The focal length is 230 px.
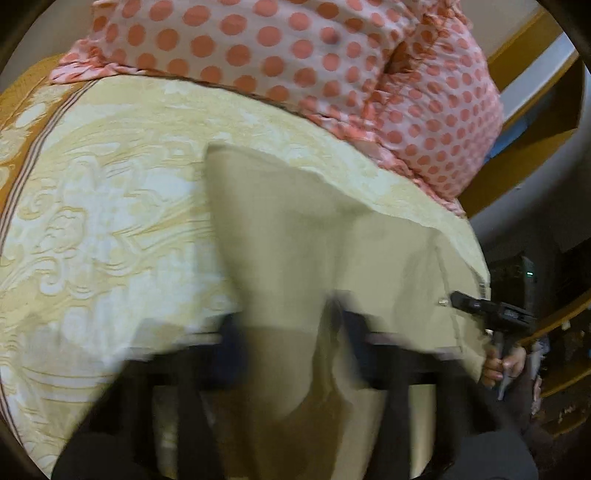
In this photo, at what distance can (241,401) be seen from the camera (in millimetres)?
88

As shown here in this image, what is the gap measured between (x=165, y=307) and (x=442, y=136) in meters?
0.504

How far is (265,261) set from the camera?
0.390 feet

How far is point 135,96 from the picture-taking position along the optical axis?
150mm

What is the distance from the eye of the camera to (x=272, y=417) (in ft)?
0.280

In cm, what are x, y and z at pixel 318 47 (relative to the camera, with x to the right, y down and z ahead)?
(3.0, -24.7, 20.7)

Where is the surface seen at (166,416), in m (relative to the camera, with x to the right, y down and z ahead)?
(-0.059, 0.081, 0.068)

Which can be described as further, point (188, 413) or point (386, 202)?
point (386, 202)

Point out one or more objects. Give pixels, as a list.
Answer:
- yellow patterned bedspread (92, 222)

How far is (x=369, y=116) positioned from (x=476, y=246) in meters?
0.574

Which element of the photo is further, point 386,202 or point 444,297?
point 386,202

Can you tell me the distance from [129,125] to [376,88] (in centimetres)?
42.4

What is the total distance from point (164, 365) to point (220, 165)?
12.1 centimetres

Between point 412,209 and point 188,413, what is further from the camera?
point 412,209

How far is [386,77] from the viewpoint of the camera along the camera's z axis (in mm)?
340

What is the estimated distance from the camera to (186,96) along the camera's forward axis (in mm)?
185

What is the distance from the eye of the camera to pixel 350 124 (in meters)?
0.315

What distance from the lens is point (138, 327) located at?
8.7cm
